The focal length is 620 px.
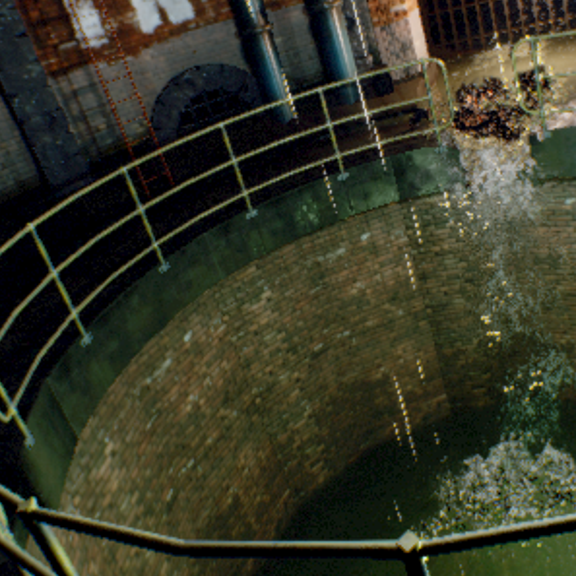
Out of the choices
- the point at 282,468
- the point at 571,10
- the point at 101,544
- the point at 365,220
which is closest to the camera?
the point at 101,544

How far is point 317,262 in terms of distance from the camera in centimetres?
945

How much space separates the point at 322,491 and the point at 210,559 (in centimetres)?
245

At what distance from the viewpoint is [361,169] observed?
8.66 m

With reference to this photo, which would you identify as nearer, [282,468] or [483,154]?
[483,154]

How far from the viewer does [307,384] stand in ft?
32.8

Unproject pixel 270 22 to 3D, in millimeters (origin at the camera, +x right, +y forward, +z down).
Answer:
(-298, 10829, -4846)

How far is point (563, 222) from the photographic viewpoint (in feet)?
28.2

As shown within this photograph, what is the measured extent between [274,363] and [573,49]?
8406 millimetres

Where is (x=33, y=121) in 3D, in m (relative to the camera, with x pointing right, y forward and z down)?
(-3.79, 9.57, -2.57)

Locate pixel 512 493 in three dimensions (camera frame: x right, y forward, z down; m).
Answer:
(4.27, 11.82, 3.79)

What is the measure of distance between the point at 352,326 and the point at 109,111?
5376 millimetres

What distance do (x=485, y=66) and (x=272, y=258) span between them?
7.27 meters

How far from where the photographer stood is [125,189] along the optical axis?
403 inches

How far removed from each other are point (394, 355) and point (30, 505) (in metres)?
8.45

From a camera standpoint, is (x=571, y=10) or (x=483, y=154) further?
(x=571, y=10)

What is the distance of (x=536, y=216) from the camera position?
8785 millimetres

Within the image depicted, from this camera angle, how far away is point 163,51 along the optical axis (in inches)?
415

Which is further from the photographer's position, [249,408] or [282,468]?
[282,468]

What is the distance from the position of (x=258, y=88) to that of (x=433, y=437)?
278 inches

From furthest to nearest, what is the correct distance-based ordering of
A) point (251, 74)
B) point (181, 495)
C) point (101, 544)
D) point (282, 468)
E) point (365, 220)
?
point (251, 74) → point (282, 468) → point (365, 220) → point (181, 495) → point (101, 544)

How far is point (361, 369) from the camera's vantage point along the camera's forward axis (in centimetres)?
1040

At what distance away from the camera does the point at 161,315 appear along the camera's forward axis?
7.65 meters
